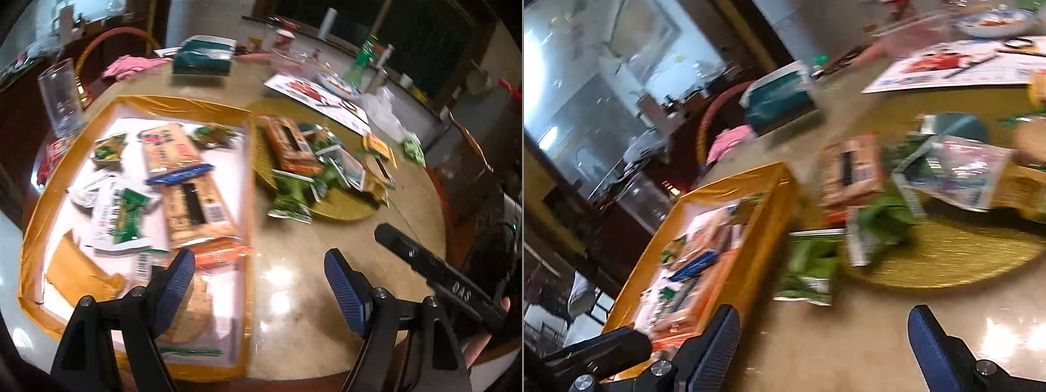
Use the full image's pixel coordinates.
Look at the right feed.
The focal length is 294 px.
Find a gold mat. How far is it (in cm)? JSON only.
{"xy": [961, 257], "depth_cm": 19.1}
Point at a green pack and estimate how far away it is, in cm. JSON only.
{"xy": [811, 269], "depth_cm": 21.5}
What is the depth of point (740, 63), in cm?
149.7
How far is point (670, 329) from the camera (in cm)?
20.6
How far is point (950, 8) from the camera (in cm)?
46.9
